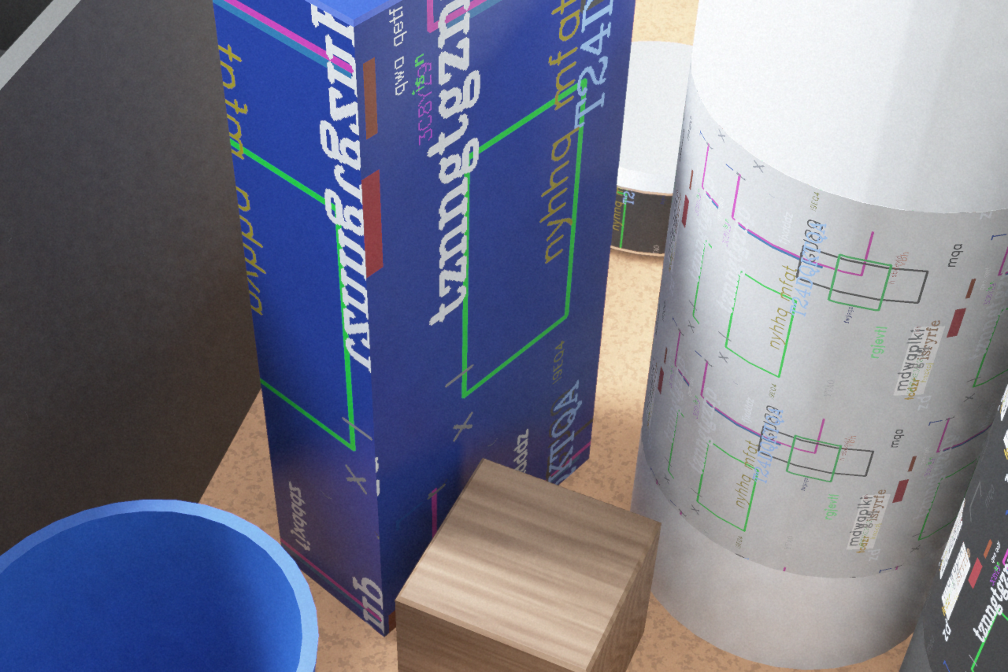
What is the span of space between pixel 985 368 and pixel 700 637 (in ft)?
0.388

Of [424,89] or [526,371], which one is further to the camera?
[526,371]

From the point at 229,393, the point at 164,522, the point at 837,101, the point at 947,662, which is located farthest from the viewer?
the point at 229,393

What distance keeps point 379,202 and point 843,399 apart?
0.108 metres

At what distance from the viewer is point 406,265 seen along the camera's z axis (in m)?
0.315

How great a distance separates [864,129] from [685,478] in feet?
0.393

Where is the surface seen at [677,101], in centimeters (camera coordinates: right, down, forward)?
(5.9, -8.0, 51.2)

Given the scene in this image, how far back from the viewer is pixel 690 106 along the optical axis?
0.317m

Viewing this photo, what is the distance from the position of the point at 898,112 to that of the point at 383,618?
0.193 metres

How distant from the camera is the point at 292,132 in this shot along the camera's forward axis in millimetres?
295

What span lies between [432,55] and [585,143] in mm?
70

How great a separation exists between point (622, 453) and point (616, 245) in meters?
0.087

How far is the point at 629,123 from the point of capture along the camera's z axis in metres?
0.502

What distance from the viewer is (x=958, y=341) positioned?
0.310m

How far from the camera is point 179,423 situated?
1.312ft

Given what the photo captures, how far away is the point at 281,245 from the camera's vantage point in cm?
32.2

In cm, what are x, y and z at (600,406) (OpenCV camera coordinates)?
(2.9, 2.1, 45.7)

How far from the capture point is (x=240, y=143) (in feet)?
1.022

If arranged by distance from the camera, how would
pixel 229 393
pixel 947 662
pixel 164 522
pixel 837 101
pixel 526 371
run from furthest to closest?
pixel 229 393, pixel 526 371, pixel 947 662, pixel 164 522, pixel 837 101

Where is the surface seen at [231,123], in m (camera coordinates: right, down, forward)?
(-0.056, -0.044, 0.310)

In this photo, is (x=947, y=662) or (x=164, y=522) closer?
(x=164, y=522)

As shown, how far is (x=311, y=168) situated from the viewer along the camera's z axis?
0.976ft
